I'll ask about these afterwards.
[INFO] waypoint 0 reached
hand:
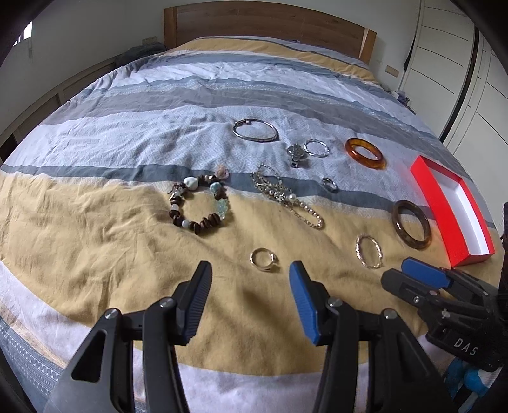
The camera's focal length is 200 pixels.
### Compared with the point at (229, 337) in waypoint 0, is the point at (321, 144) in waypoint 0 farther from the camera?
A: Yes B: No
A

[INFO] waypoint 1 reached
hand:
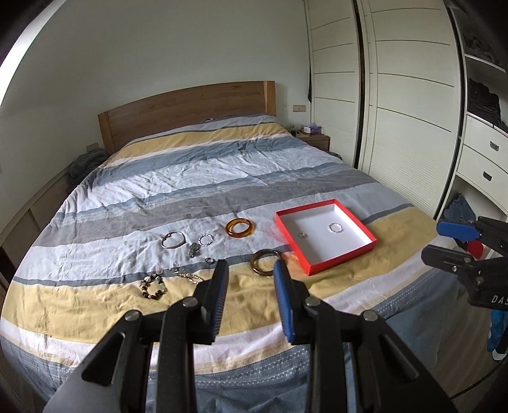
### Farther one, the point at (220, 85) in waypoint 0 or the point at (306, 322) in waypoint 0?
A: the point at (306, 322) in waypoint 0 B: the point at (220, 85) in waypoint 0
B

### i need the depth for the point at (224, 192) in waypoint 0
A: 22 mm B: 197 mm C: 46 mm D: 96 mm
B

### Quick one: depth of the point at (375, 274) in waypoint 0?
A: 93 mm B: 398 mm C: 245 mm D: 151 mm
D

